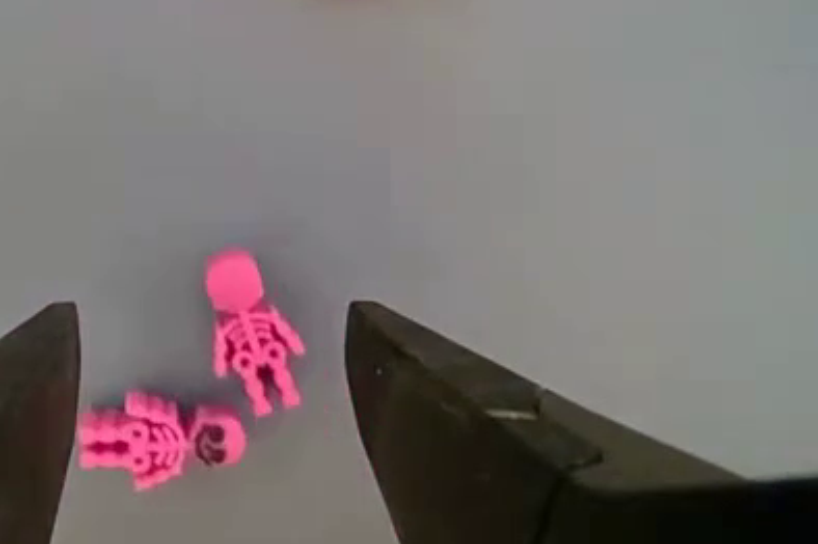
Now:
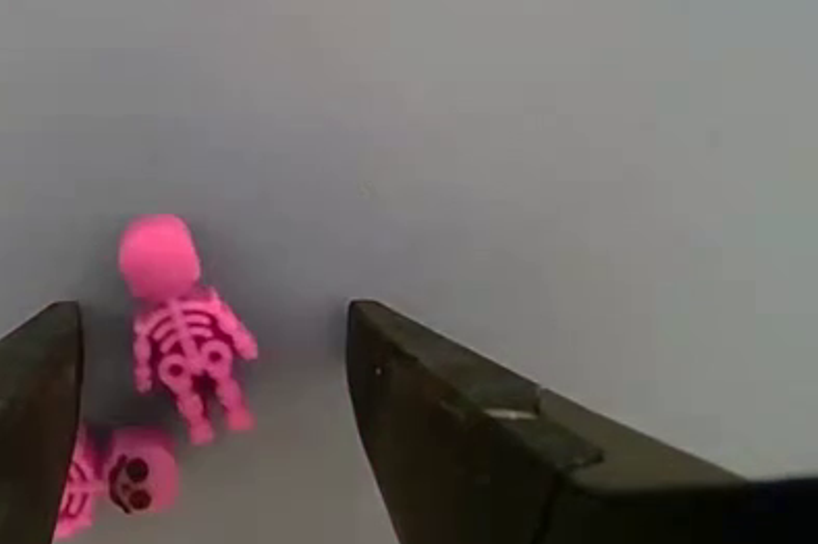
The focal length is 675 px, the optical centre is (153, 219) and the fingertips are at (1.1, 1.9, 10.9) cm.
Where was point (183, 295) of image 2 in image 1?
[251, 308]
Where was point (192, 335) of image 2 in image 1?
[257, 337]
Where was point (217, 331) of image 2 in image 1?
[275, 334]
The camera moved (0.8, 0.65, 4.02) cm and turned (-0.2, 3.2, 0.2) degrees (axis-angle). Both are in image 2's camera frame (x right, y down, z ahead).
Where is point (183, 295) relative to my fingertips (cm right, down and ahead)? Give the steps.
In image 1: (251, 308)
Lens distortion: small
Corrected for the turn = (251, 308) rotated by (0.2, -3.2, -0.2) degrees = (213, 305)
Parallax in x = 213 - 183 = 30 px
Pixels from centre = 213 - 153 = 60 px
Depth = (focal length × move right - pixels from centre × move ahead) / parallax = (675 × 0.8 - 60 × 4.02) / 30 = (540 - 241.2) / 30 = 298.8 / 30 = 10.0 cm
Right of the camera = (x - centre x) × depth / focal length = (183 - 153) × 10.0 / 675 = 0.4 cm
Down from the camera = (y - centre y) × depth / focal length = (295 - 219) × 10.0 / 675 = 1.1 cm
Offset = (right, down, depth) - fingertips = (0.4, 1.1, 10.0) - (1.1, 1.9, 10.9) = (-0.7, -0.8, -0.9) cm
Between the fingers? maybe
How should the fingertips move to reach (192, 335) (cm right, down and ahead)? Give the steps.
In image 1: (257, 337)
Lens distortion: small
Corrected for the turn = (257, 337) rotated by (0.2, -3.2, -0.2) degrees = (219, 333)
Parallax in x = 219 - 192 = 27 px
Pixels from centre = 219 - 153 = 66 px
Depth = (focal length × move right - pixels from centre × move ahead) / parallax = (675 × 0.8 - 66 × 4.02) / 27 = (540 - 265.32) / 27 = 274.68 / 27 = 10.2 cm
Right of the camera = (x - centre x) × depth / focal length = (192 - 153) × 10.2 / 675 = 0.6 cm
Down from the camera = (y - centre y) × depth / focal length = (335 - 219) × 10.2 / 675 = 1.8 cm
Offset = (right, down, depth) - fingertips = (0.6, 1.8, 10.2) - (1.1, 1.9, 10.9) = (-0.5, -0.1, -0.7) cm
Between the fingers? yes
